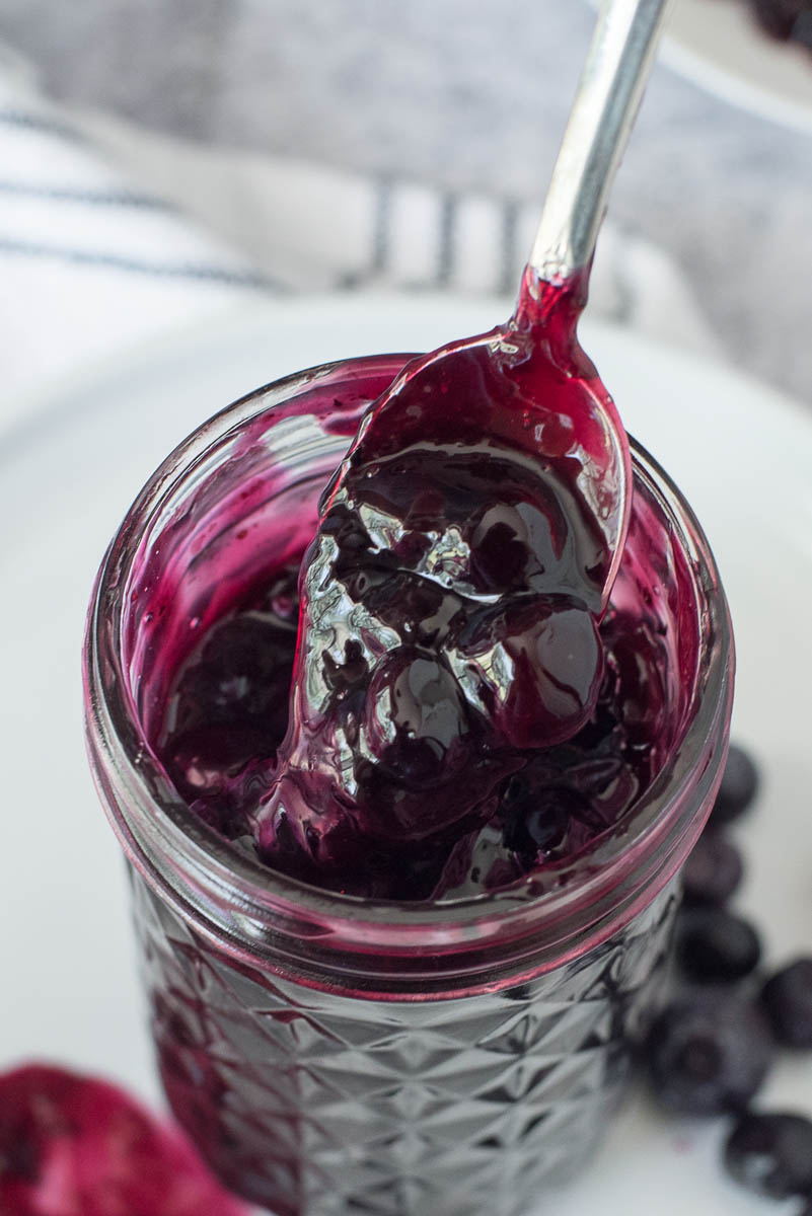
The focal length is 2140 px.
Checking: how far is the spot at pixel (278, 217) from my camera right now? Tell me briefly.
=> 16.8 in from the camera.
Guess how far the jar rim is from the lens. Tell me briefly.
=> The camera is 8.4 in from the jar rim.
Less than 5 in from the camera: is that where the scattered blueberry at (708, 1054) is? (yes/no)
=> No
